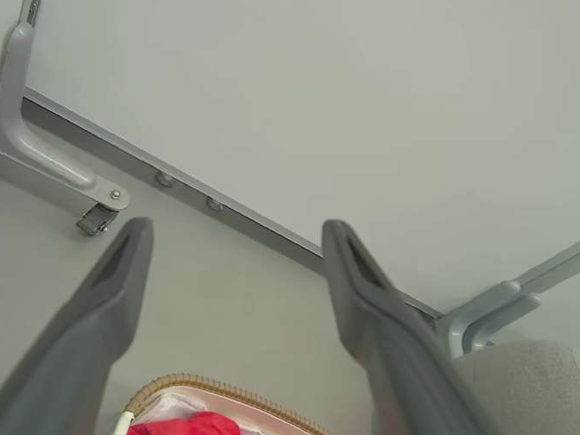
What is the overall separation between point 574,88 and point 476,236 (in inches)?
11.17

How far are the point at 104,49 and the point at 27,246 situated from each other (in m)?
0.297

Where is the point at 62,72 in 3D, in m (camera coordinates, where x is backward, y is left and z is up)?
(-0.573, 0.333, 0.216)

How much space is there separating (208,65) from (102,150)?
0.283 metres

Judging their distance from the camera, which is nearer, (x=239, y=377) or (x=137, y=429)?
(x=137, y=429)

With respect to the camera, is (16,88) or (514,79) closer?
(16,88)

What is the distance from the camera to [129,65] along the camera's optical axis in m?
0.572

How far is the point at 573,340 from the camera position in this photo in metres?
1.001

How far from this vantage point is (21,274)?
0.504 meters

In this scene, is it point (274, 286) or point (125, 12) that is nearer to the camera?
point (125, 12)

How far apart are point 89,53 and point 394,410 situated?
631mm

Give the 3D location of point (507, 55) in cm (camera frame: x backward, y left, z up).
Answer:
(-57.9, -28.0, 21.0)

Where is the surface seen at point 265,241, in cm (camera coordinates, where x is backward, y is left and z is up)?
(-85.8, 4.9, -4.8)

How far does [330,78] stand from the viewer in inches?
23.44

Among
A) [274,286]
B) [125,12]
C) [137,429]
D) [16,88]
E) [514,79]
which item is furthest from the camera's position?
[274,286]

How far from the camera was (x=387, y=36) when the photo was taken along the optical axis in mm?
559

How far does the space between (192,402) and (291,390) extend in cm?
28.0

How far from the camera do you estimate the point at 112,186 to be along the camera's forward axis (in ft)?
1.941

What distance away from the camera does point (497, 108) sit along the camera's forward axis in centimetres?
63.2

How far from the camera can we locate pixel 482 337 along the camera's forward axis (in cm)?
96.0

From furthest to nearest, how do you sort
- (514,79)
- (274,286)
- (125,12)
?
(274,286)
(514,79)
(125,12)

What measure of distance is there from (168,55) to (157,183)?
0.268 meters

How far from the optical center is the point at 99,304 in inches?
2.99
